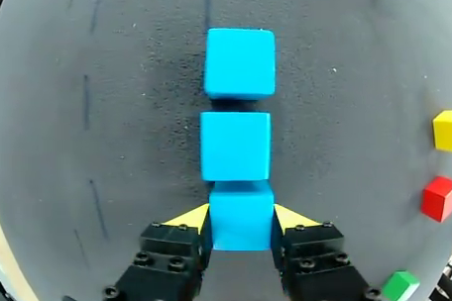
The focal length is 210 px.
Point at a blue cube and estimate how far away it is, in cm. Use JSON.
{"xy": [241, 54], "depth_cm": 8.7}
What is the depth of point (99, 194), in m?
0.113
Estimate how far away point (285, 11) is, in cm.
11.7
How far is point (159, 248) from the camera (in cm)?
6.9
